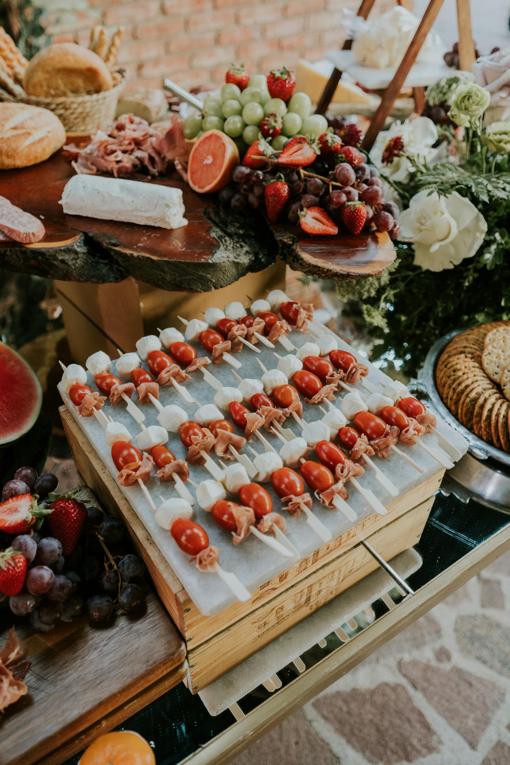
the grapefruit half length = 86 millimetres.
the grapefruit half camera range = 992 millimetres.
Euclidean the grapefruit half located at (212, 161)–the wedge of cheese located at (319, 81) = 614 millimetres.
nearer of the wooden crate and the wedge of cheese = The wooden crate.
